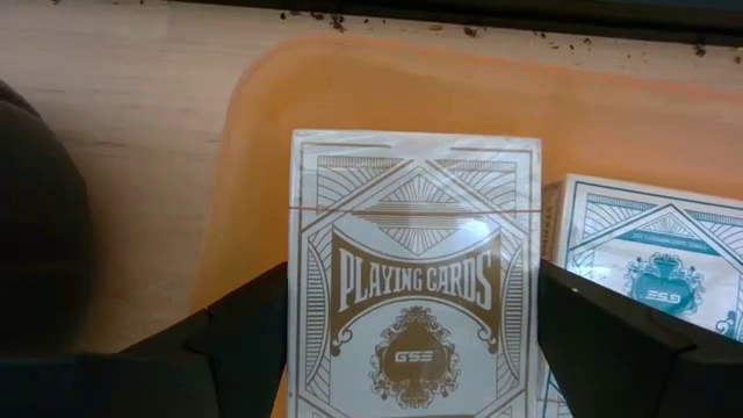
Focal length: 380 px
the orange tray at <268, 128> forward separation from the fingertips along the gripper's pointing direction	2 inches
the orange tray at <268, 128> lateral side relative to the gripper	Left
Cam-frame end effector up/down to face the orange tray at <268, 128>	Up
